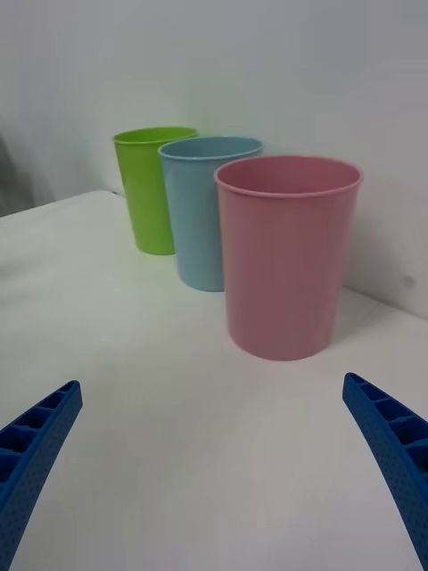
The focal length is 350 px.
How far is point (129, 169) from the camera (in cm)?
63.3
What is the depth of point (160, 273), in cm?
66.3
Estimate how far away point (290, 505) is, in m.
0.308
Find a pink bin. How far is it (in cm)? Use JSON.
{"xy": [284, 241], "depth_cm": 36.0}
